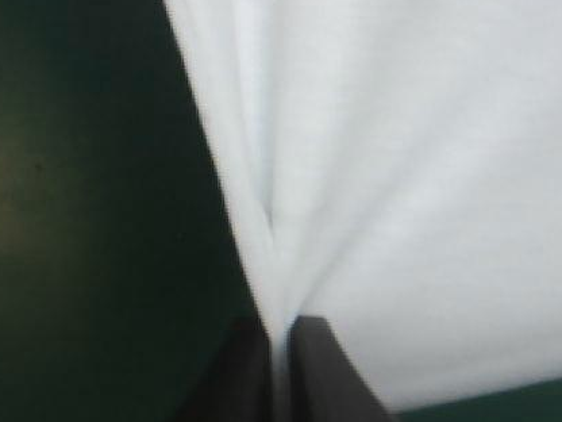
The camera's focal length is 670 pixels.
pixel x=37, y=114 depth: 184 mm
depth of pixel x=307, y=337: 106 mm
depth at pixel x=11, y=226: 190 mm
distance camera to pixel x=200, y=110: 181 mm
depth of pixel x=157, y=326: 199 mm
pixel x=134, y=315 z distance from camera: 198 mm
pixel x=496, y=52 depth value: 184 mm
